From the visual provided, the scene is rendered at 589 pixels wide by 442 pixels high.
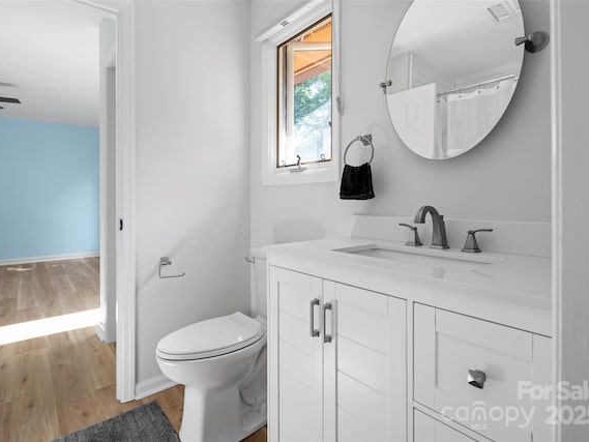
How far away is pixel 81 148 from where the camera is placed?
6033mm

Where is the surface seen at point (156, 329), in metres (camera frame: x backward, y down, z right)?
(-1.91, 0.63, -0.79)

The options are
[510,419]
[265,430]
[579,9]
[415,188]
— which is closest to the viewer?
[579,9]

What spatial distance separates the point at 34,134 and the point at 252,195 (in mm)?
5423

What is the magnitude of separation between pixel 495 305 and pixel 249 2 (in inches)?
94.2

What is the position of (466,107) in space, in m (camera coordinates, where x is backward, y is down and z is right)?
(-1.17, -0.40, 0.60)

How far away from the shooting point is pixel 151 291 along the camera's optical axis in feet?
6.20

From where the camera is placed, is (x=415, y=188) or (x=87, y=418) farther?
(x=87, y=418)

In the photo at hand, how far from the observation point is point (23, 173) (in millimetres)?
5495

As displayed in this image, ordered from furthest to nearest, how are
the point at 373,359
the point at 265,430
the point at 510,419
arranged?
1. the point at 265,430
2. the point at 373,359
3. the point at 510,419

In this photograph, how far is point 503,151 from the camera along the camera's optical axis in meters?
1.09

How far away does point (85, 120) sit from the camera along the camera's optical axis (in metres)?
5.61

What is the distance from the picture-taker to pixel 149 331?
1884 mm

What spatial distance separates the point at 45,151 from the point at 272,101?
5.47 metres

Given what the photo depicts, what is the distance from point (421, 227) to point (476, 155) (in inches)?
12.6

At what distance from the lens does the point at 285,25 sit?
194 cm

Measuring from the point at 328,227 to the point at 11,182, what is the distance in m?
6.10

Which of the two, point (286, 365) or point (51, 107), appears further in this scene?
point (51, 107)

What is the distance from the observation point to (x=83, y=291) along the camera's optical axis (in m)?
3.91

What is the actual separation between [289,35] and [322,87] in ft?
1.45

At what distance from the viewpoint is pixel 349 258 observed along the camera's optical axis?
99cm

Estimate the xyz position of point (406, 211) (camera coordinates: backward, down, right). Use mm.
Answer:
(-1380, -39, 464)

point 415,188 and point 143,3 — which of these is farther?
point 143,3
